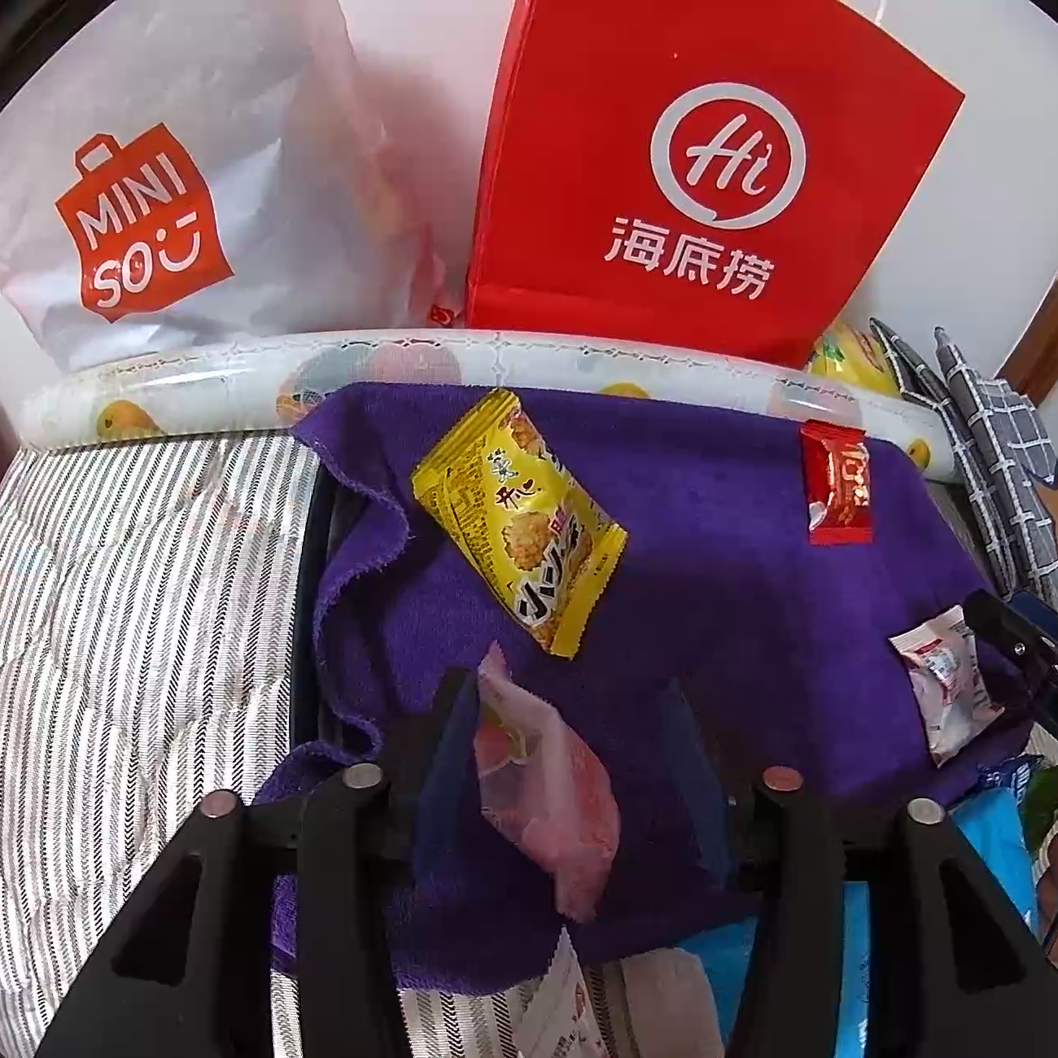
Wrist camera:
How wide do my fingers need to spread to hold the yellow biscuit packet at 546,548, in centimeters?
4.5

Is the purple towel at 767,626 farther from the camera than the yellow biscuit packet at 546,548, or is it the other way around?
purple towel

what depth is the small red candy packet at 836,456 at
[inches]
9.7

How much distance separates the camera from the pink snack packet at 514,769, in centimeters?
11.6

